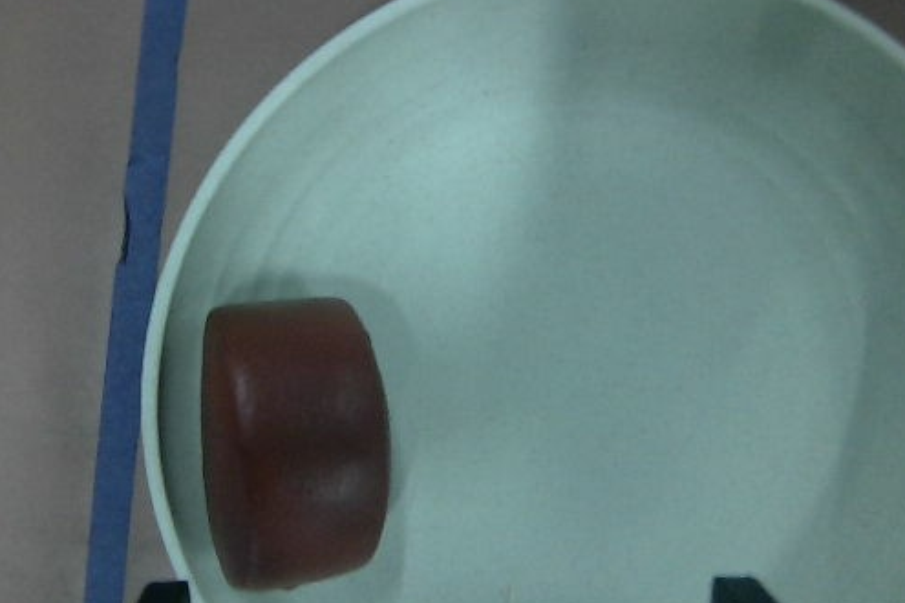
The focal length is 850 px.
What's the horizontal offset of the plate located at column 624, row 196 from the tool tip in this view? About 1.8 in right.
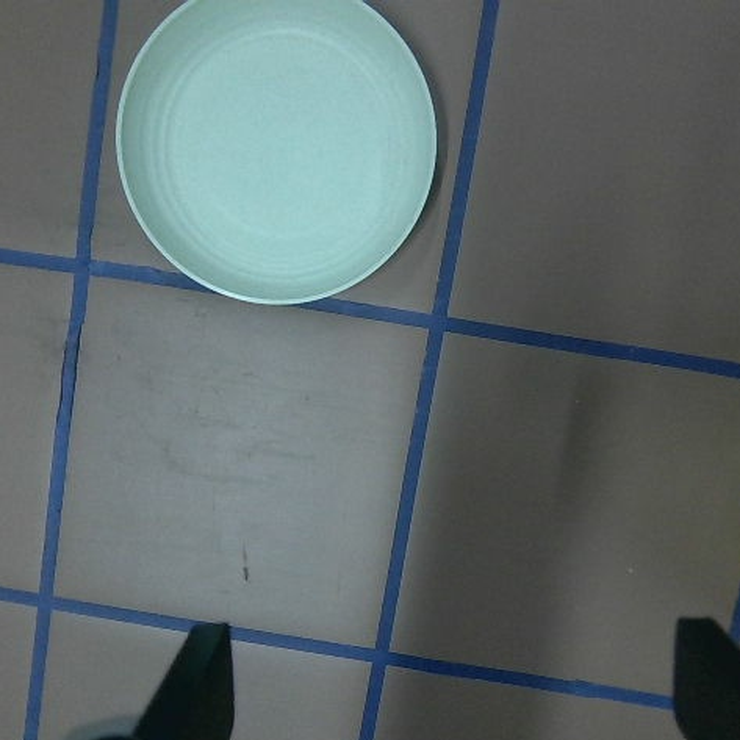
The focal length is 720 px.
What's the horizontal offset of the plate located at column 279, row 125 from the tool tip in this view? About 3.4 in left.
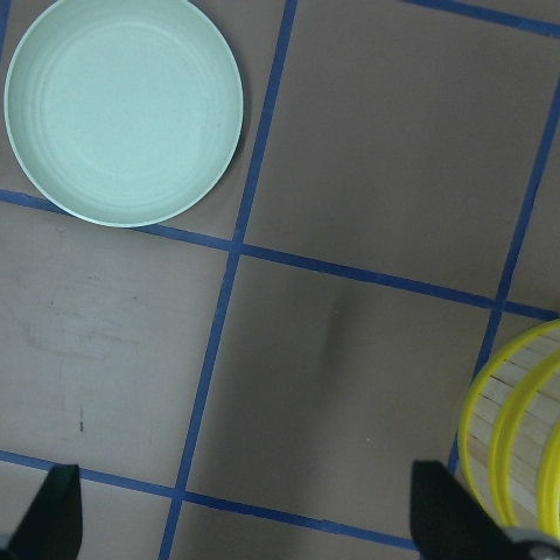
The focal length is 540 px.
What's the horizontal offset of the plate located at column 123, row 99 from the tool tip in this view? About 3.2 in left.
